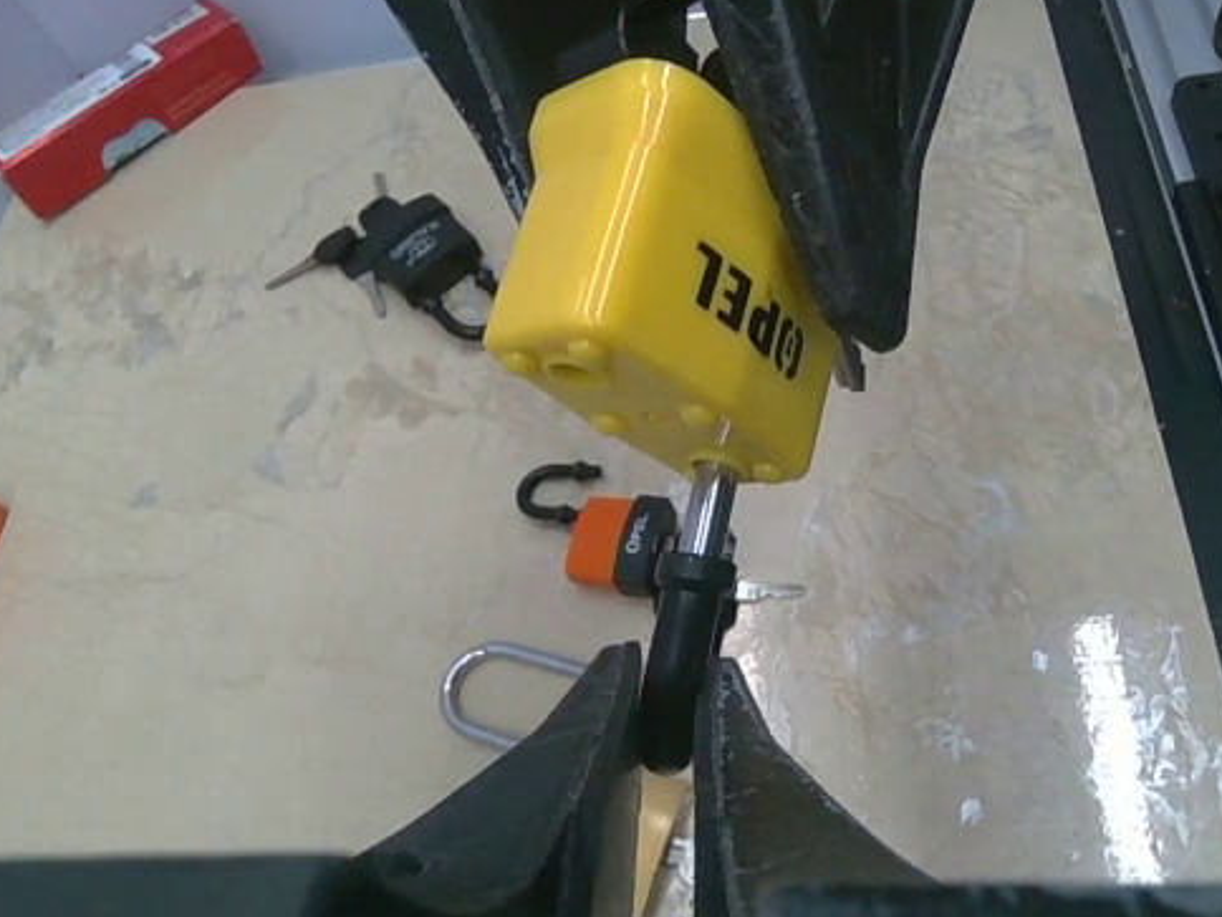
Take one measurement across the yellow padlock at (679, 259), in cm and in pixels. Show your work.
Physical size ~ 4.6 cm
Opposite edges: (638, 451), (717, 91)
Size in the image = sqrt((717 - 638)**2 + (451 - 91)**2) = 369 px
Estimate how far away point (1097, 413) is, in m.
0.463
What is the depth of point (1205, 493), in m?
0.437
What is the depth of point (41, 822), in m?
0.446
